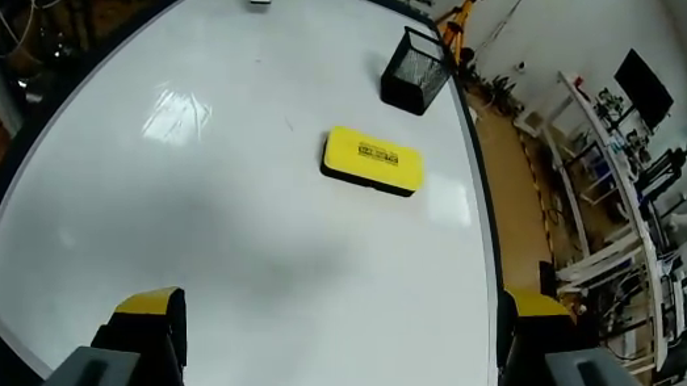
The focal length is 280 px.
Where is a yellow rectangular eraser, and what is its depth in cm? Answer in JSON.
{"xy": [356, 158], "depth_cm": 28.1}
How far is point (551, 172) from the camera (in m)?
2.091
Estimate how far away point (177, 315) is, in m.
0.073
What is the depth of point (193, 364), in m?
0.150
